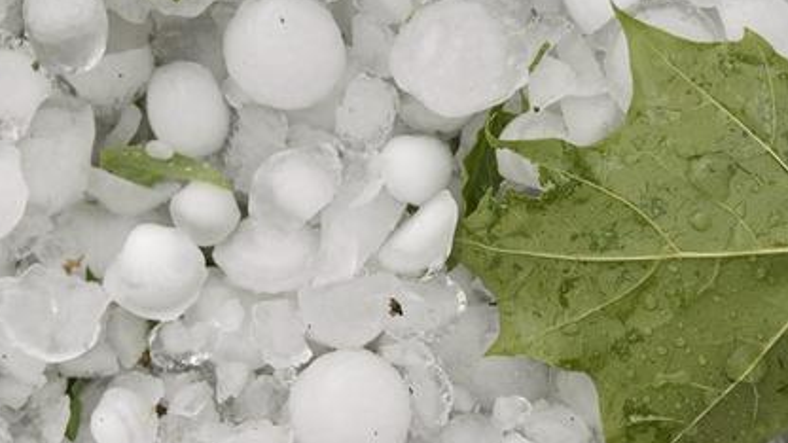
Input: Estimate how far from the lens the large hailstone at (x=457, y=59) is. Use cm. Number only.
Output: 55.5
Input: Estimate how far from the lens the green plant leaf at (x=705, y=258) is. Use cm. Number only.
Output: 54.7
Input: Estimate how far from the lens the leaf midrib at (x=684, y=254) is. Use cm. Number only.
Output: 54.7
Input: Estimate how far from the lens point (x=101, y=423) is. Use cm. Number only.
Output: 56.6
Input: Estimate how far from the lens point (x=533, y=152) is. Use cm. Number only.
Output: 55.0
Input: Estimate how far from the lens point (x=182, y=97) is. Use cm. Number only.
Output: 56.8
